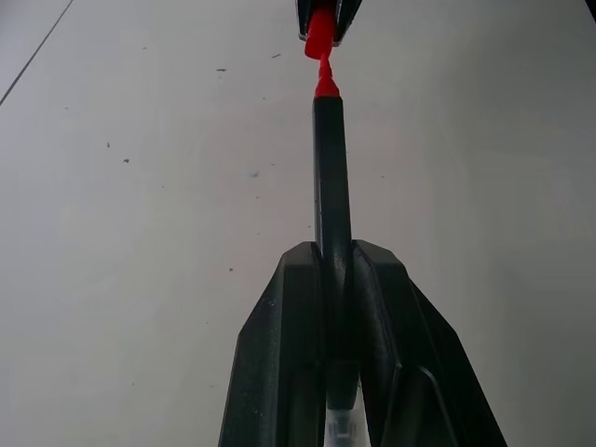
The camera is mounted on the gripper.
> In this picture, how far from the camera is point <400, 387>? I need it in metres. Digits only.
0.060
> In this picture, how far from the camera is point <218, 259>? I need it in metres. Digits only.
0.164
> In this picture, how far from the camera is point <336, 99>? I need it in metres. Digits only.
0.108
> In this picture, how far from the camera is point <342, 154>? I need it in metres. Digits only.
0.100
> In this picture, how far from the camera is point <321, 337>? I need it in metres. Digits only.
0.063
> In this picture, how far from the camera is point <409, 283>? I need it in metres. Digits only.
0.072
